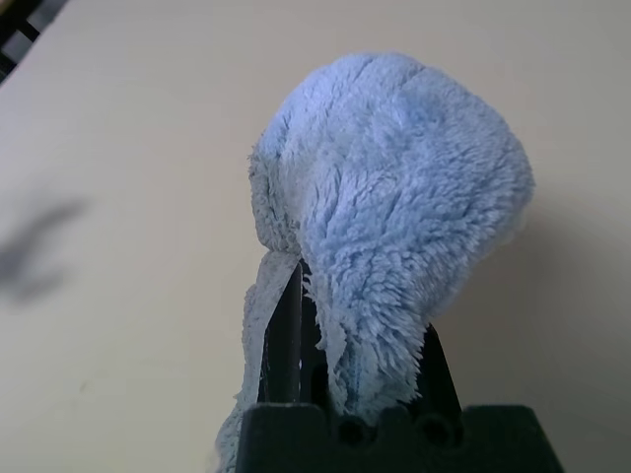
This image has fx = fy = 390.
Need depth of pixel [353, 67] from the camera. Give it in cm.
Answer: Roughly 9.8 centimetres.
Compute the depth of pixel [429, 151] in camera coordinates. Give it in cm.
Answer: Roughly 8.3 centimetres.
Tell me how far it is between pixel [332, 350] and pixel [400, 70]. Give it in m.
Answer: Roughly 0.068 metres.
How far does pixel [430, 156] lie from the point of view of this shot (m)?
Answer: Roughly 0.082 metres.
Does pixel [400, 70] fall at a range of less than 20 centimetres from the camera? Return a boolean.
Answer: True
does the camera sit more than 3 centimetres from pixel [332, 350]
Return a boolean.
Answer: True
